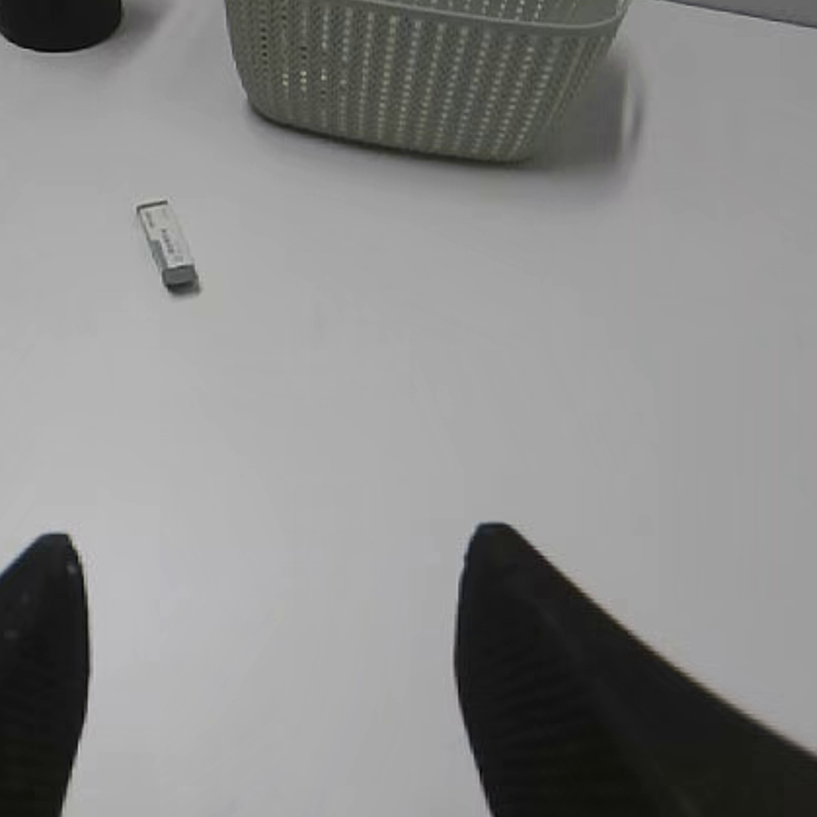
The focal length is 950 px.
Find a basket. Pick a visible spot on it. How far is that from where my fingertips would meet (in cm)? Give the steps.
Where the fingertips would meet: at (279, 608), depth ≈ 12.1 cm
Basket: at (429, 63), depth ≈ 46.9 cm
Forward = object depth − fingertip depth = 46.9 − 12.1 = 34.8 cm
Right of the fingertips ≈ 7.0 cm
Down from the fingertips ≈ -19.3 cm
Distance = √(forward² + right² + down²) = √(34.8² + 7.0² + (-19.3)²) = 40.4 cm
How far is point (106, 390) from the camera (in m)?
0.420
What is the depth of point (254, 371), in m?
0.430
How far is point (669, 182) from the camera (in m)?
0.519
